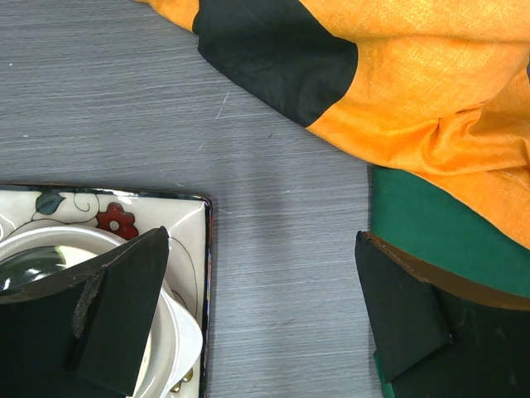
Hit the green cloth at (431, 224) sideways toward the nearest side edge of the frame. Which way is that, right or left? Return JSON.

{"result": "right"}

After a pan to centre the green cloth at (431, 224) that stops halfway, on which side of centre does the green cloth at (431, 224) remain, left or right? Return JSON.

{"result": "right"}

